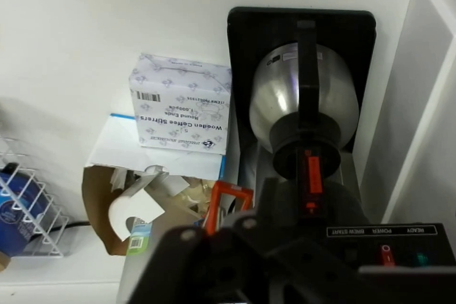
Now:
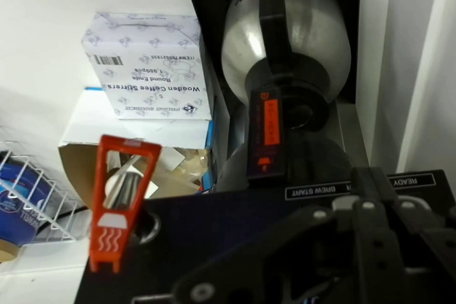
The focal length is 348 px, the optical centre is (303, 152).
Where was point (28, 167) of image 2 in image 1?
[32, 180]
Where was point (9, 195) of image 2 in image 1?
[13, 206]
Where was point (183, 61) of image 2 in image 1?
[213, 104]
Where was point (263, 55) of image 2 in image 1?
[289, 111]
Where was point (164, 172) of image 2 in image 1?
[166, 197]
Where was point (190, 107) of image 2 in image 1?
[210, 142]
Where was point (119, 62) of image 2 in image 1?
[157, 99]
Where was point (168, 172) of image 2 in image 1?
[169, 197]
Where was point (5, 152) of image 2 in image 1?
[15, 165]
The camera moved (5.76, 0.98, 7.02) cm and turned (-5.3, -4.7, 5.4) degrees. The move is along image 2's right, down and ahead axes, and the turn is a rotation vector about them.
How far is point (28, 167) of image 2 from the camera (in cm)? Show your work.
Same point in image 1: (32, 180)
Lens distortion: small
Corrected for the turn = (32, 180) rotated by (5.3, 4.7, -5.4) degrees = (79, 170)
Parallax in x = 79 − 28 = 51 px
Pixels from centre = 79 − 303 = -224 px
Depth = (focal length × move right − pixels from centre × move ahead) / parallax = (348 × 5.76 − (-224) × 7.02) / 51 = (2004.48 − (-1572.48)) / 51 = 3576.96 / 51 = 70.1 cm
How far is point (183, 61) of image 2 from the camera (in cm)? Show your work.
Same point in image 1: (213, 104)
Lens distortion: small
Corrected for the turn = (213, 104) rotated by (5.3, 4.7, -5.4) degrees = (236, 79)
Parallax in x = 236 − 183 = 53 px
Pixels from centre = 236 − 303 = -67 px
Depth = (focal length × move right − pixels from centre × move ahead) / parallax = (348 × 5.76 − (-67) × 7.02) / 53 = (2004.48 − (-470.34)) / 53 = 2474.82 / 53 = 46.7 cm
